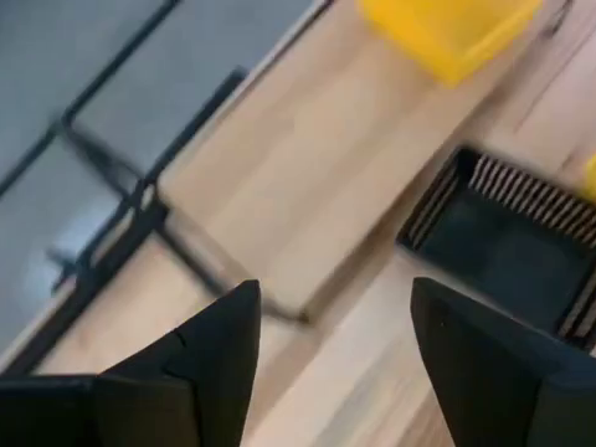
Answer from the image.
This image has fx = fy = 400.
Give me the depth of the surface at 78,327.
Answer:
43.4 centimeters
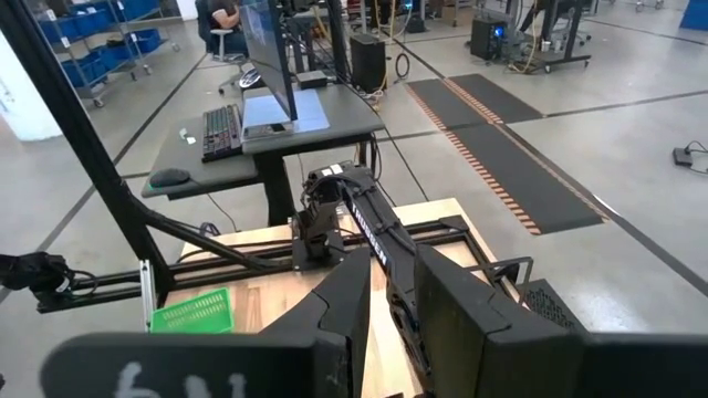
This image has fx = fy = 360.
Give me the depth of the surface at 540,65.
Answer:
461.2 centimeters
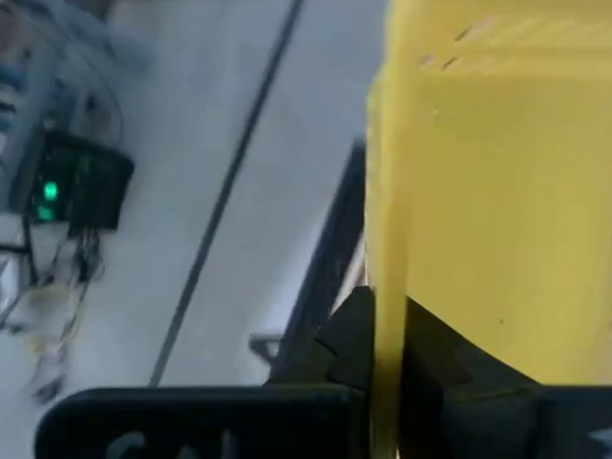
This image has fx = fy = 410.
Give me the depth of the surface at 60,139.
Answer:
230.1 centimeters
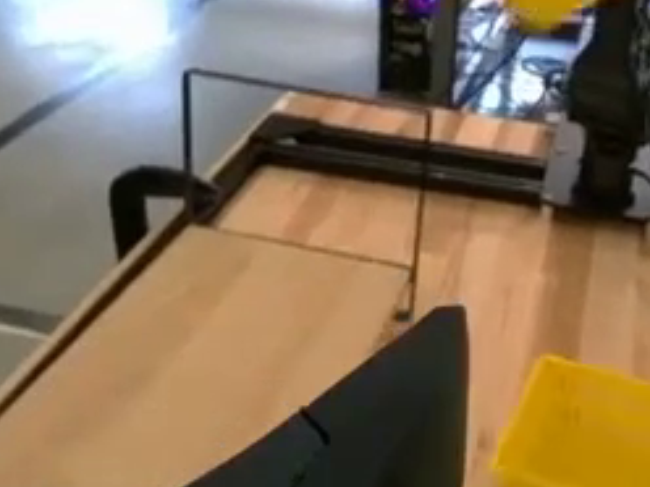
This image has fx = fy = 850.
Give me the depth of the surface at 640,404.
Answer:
59.2 centimeters
